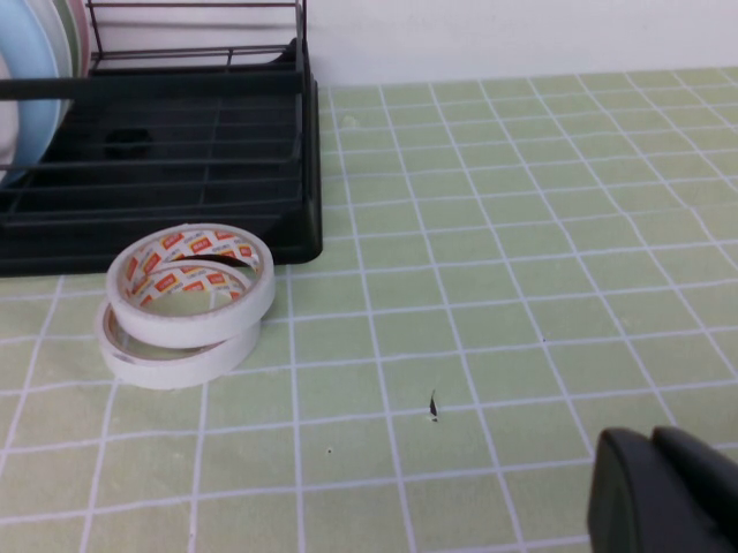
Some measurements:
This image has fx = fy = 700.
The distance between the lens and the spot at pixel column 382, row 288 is 46 cm.
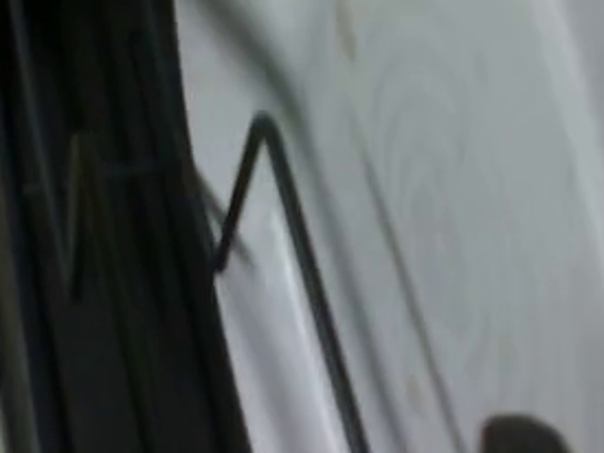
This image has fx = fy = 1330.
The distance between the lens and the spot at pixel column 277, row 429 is 26 cm.
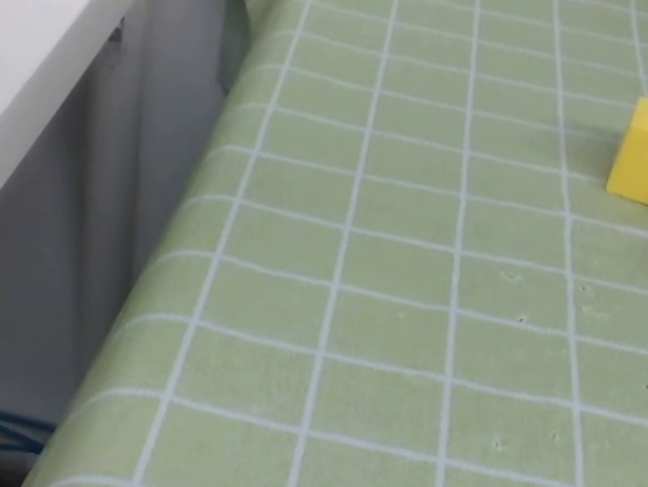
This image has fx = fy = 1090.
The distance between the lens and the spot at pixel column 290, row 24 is 60 cm.
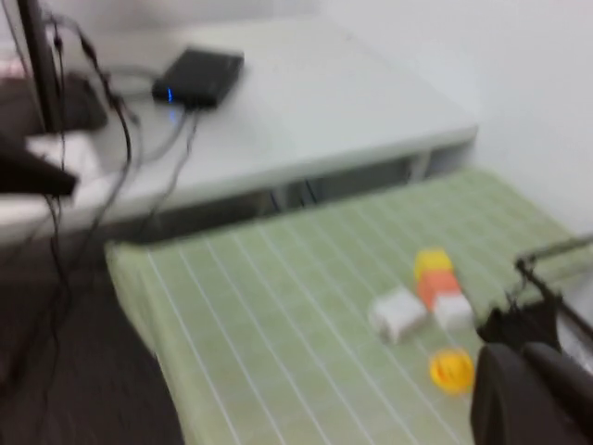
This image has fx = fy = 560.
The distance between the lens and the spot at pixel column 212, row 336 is 64 cm.
